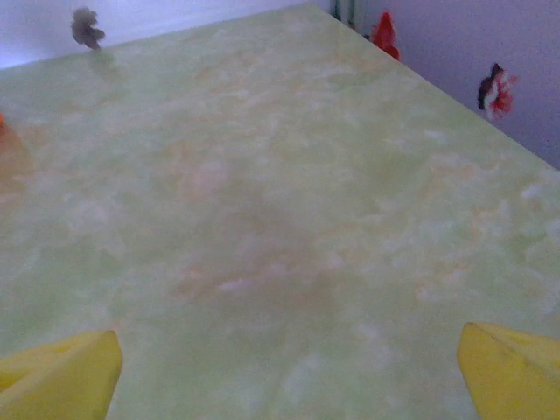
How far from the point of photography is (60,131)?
278 mm

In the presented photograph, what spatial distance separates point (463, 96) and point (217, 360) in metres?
0.324

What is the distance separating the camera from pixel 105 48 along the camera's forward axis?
391mm

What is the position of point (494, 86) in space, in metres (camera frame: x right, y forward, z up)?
(0.185, 0.294, 0.109)

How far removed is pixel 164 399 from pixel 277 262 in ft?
0.256

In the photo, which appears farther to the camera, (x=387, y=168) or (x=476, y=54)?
(x=476, y=54)

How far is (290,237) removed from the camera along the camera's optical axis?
0.615 ft

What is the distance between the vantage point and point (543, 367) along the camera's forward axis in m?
0.063

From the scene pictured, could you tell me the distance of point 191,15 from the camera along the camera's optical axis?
405 millimetres

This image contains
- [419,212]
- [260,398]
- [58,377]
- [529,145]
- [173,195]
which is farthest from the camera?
[529,145]

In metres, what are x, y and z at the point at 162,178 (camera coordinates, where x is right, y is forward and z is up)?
(-0.081, 0.229, 0.022)

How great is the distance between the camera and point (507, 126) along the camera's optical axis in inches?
11.55

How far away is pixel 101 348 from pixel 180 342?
73 mm

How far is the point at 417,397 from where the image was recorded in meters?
0.130

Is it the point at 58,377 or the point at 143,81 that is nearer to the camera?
the point at 58,377

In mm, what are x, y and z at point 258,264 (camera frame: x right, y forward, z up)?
(-12, 177, -28)

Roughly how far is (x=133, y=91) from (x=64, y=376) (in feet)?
0.984

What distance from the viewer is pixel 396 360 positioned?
0.140 metres

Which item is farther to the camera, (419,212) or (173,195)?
(173,195)

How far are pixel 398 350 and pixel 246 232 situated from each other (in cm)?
9.7

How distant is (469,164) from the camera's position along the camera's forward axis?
0.712 feet

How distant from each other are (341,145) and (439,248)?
3.90 inches

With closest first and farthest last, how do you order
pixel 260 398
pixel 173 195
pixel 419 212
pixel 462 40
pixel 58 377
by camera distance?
pixel 58 377
pixel 260 398
pixel 419 212
pixel 173 195
pixel 462 40
